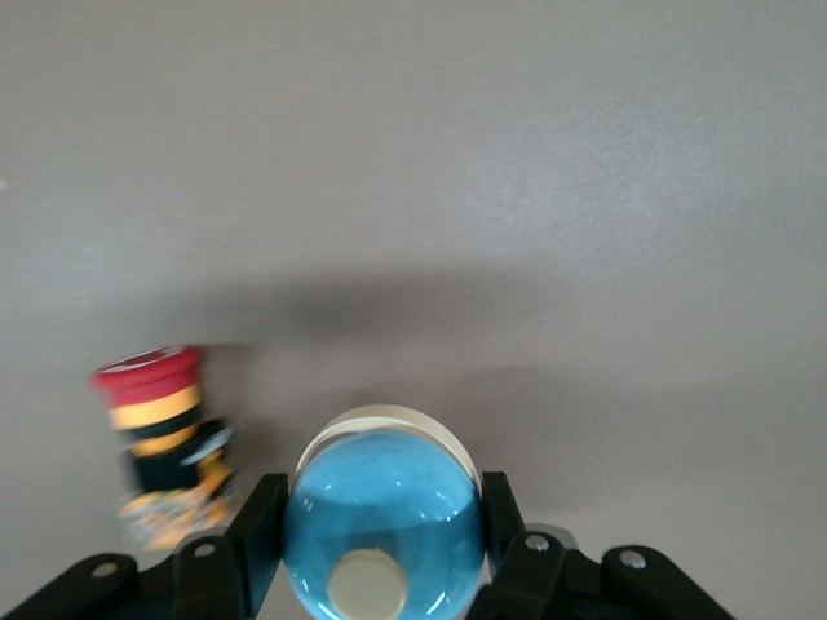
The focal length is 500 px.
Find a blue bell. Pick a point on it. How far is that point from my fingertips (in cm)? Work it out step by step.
Where the fingertips would meet: at (383, 494), depth: about 16.4 cm
Blue bell: at (385, 481), depth: about 12.8 cm
Forward = object depth - fingertip depth = 12.8 - 16.4 = -3.6 cm
Right of the fingertips: about 0.3 cm
Down from the fingertips: about -1.6 cm
Total distance = sqrt(forward^2 + right^2 + down^2) = sqrt((-3.6)^2 + 0.3^2 + (-1.6)^2) = 4.0 cm
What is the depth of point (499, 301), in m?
0.206
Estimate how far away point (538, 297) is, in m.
0.205
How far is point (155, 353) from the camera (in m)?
0.211
